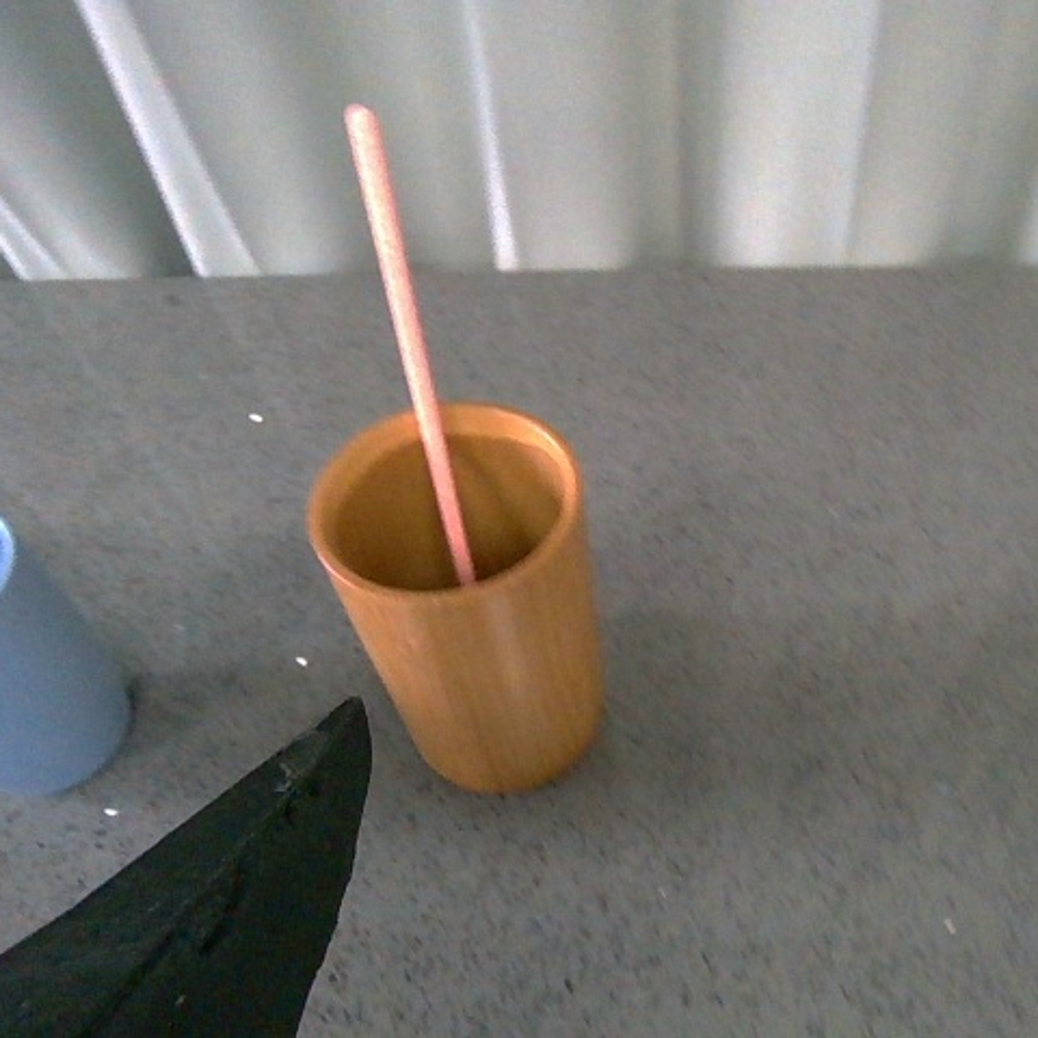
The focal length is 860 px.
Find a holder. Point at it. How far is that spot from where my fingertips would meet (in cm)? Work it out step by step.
Where the fingertips would meet: at (704, 723), depth ≈ 10.0 cm
Holder: at (468, 615), depth ≈ 23.6 cm
Ahead = object depth - fingertip depth = 23.6 - 10.0 = 13.6 cm
Right of the fingertips ≈ -5.4 cm
Down from the fingertips ≈ 0.1 cm
Distance = √(ahead² + right² + down²) = √(13.6² + (-5.4)² + 0.1²) = 14.6 cm
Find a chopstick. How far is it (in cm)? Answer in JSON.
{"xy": [407, 327], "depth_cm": 26.3}
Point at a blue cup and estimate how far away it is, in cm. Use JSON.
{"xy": [11, 660], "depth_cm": 27.7}
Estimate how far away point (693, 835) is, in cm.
31.9
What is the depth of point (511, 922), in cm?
30.2
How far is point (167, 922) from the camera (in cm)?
6.5
